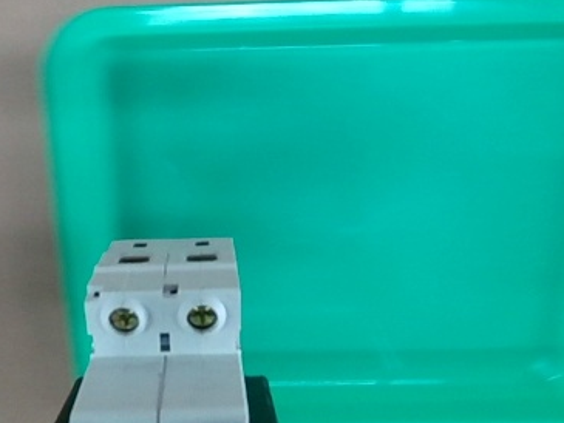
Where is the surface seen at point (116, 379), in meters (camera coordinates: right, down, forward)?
(-0.036, 0.036, 0.126)

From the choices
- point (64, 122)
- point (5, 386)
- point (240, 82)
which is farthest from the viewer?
point (5, 386)

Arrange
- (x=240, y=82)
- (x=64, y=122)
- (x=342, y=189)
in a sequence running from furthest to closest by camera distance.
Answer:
(x=342, y=189)
(x=240, y=82)
(x=64, y=122)

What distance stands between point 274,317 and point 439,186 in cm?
12.8

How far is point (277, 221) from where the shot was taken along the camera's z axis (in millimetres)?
361

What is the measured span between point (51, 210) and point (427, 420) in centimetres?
26.5

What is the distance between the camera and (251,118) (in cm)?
33.9

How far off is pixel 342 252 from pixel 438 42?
0.132 m

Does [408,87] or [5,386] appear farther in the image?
[5,386]

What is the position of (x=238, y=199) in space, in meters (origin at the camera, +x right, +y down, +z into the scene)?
(-0.026, -0.007, 0.355)

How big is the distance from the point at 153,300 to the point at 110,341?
1.4cm

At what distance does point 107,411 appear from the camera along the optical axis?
117mm

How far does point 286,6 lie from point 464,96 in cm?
11.7

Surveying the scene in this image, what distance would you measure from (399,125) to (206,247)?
0.210 meters

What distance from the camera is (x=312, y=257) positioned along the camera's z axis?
370mm

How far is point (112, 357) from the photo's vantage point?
13.3cm

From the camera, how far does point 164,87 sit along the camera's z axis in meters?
0.329

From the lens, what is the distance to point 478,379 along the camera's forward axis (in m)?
0.405

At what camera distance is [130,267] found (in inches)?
5.71

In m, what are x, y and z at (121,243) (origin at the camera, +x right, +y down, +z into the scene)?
(-0.045, 0.009, 0.164)

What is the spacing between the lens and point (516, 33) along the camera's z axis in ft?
1.090

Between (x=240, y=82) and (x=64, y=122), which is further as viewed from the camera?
(x=240, y=82)

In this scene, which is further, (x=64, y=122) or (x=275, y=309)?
(x=275, y=309)
